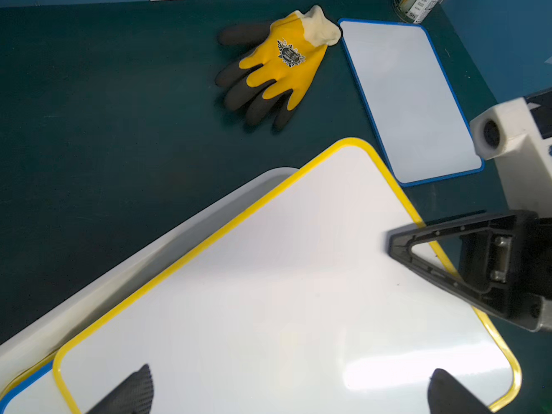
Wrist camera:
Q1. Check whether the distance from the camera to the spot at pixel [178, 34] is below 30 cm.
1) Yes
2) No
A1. 2

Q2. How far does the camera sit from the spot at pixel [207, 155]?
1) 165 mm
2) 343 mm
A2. 2

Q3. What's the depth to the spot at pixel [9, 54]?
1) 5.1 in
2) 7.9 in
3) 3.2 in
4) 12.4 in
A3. 4

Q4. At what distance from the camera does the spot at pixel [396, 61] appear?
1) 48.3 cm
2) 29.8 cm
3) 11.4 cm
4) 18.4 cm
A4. 1

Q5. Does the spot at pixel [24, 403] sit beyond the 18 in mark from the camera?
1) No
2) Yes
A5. 1

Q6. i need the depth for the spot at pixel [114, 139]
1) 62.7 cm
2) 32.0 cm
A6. 2

